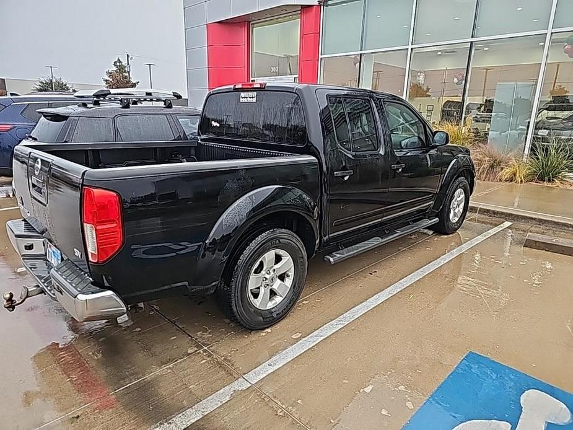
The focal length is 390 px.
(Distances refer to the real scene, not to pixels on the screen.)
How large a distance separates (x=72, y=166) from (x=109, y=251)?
0.57 meters

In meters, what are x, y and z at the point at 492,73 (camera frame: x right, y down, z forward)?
(5.58, -3.83, 10.53)

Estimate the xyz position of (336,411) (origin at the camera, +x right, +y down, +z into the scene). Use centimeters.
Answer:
(30, 118, 235)

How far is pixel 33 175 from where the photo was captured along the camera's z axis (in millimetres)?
2801

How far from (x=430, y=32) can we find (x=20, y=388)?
12513 millimetres

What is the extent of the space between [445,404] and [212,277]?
67.1 inches

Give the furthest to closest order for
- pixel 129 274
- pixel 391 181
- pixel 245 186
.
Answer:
pixel 391 181 → pixel 245 186 → pixel 129 274

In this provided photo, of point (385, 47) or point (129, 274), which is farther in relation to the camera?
point (385, 47)

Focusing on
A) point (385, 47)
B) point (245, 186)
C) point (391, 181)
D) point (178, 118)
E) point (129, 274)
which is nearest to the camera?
point (129, 274)

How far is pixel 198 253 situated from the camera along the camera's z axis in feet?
8.52

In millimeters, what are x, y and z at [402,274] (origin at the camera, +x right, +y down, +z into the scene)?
(1284, 663, 4316)

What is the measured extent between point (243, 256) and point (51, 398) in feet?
4.88

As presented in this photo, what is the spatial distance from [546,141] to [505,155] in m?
1.01

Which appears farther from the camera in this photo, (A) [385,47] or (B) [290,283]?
(A) [385,47]

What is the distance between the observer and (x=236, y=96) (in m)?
3.98

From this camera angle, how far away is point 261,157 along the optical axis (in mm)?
3424

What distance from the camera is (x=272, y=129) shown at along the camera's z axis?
11.9 ft

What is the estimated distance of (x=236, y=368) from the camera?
272 centimetres

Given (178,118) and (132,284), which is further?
(178,118)

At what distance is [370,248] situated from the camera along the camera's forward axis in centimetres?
402

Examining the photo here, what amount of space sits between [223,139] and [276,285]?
5.76ft

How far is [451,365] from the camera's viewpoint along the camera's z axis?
110 inches

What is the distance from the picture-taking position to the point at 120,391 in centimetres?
248
